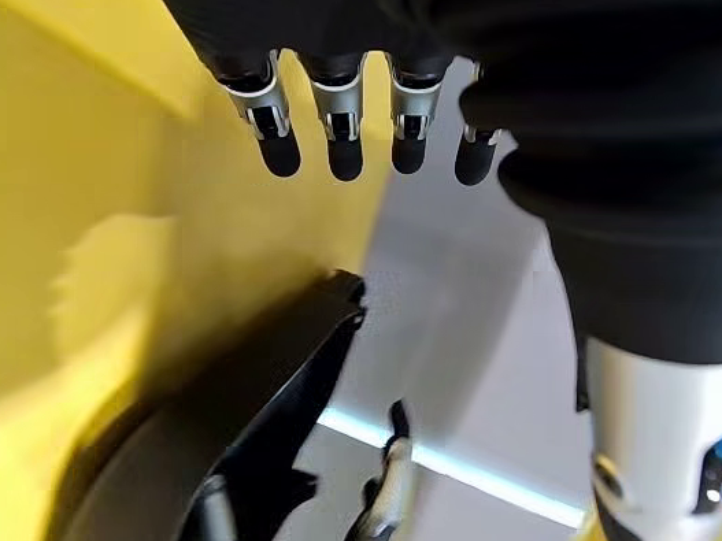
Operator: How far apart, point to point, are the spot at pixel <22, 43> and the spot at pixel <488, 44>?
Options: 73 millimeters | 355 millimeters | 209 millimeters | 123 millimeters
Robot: 123 millimeters
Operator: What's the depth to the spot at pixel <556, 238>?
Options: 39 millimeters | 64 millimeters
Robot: 64 millimeters
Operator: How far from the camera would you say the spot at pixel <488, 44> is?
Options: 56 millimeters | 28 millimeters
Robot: 56 millimeters
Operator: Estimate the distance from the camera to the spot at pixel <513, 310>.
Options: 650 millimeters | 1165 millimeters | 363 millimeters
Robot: 650 millimeters
